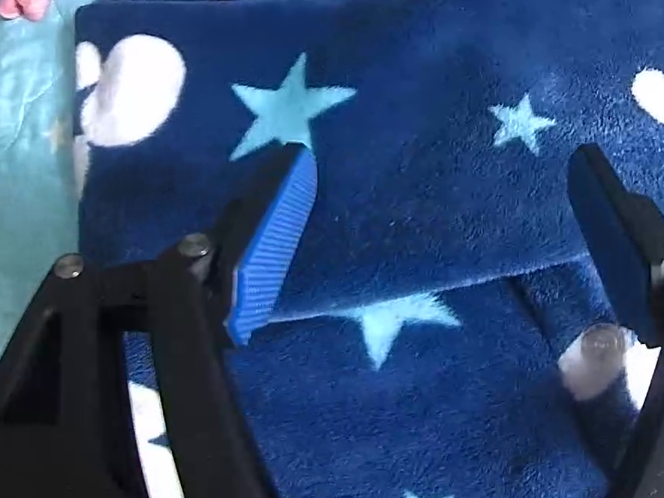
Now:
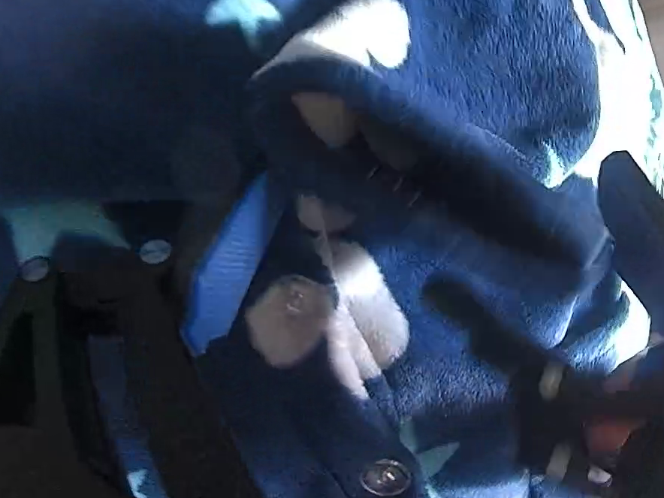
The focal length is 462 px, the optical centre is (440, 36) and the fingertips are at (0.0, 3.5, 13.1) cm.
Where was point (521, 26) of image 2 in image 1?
out of view
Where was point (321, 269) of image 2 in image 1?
[617, 313]
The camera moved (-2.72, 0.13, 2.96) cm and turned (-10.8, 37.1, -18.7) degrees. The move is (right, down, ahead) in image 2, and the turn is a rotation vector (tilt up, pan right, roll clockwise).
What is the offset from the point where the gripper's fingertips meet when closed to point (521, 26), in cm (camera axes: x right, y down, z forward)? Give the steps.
Match in image 1: out of view, so can't triangulate
Depth ≈ 20.0 cm
Right of the camera = (x − centre x) × depth ÷ focal length = (521 − 440) × 20.0 ÷ 462 = 3.5 cm
Down from the camera = (y − centre y) × depth ÷ focal length = (26 − 36) × 20.0 ÷ 462 = -0.4 cm
Offset = (right, down, depth) − fingertips = (3.5, -0.4, 20.0) − (0.0, 3.5, 13.1) = (3.5, -3.9, 6.9) cm
Would the fingertips close on that exact spot? no
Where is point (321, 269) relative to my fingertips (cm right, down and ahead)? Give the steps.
Match in image 1: (617, 313)
Lens distortion: too large to triangulate
Depth ≈ 13.1 cm
Right of the camera ≈ -3.8 cm
Down from the camera ≈ 7.4 cm
Offset = (right, down, depth) − fingertips = (-3.8, 7.4, 13.1) − (0.0, 3.5, 13.1) = (-3.8, 3.9, 0.0) cm
Would the fingertips close on that exact spot? no
